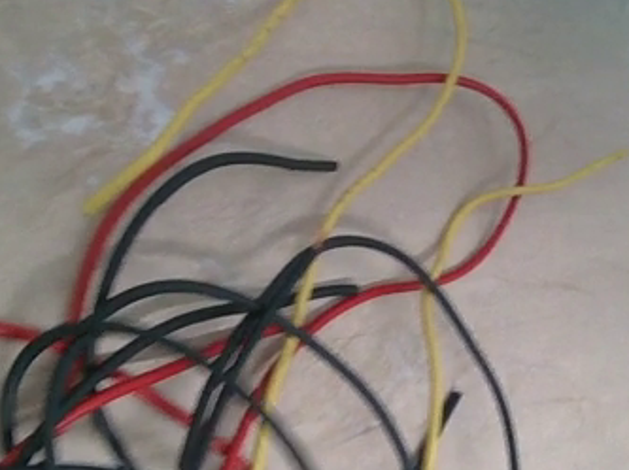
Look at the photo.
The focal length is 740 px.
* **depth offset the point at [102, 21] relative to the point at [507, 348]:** -8.9 cm.
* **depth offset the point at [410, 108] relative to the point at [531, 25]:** -4.3 cm.
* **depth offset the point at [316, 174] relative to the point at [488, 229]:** -4.7 cm.
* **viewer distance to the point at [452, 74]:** 24.5 cm.
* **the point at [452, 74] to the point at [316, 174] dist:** 6.5 cm.
